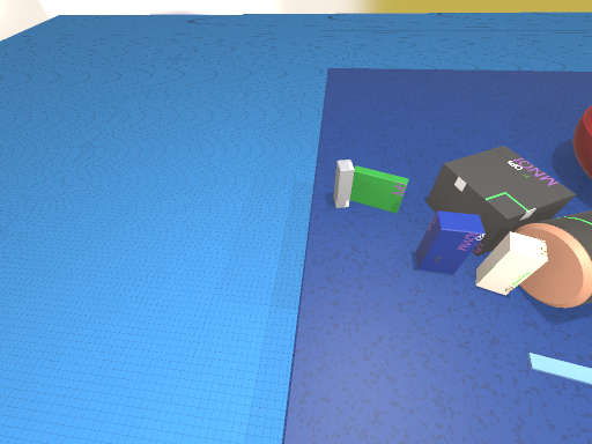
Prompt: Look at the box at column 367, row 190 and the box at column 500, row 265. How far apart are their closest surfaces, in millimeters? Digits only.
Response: 99

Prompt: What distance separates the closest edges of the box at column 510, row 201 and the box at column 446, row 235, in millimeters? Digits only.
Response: 25

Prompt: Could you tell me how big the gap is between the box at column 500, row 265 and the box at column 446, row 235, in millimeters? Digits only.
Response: 20

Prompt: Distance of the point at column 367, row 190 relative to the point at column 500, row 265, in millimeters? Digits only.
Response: 148

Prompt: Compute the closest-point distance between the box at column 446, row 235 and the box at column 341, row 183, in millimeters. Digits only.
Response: 93

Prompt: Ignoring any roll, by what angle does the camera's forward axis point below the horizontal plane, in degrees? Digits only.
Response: 50

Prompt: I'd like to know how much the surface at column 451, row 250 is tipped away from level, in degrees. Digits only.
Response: 90

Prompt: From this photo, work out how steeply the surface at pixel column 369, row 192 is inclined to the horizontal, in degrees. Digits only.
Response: 90

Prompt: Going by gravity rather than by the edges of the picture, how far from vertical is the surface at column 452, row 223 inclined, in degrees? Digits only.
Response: 89

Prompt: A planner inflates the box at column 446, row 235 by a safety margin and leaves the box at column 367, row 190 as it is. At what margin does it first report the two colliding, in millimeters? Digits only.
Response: 56

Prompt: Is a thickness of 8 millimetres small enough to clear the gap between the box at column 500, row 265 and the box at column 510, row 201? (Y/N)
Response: Y

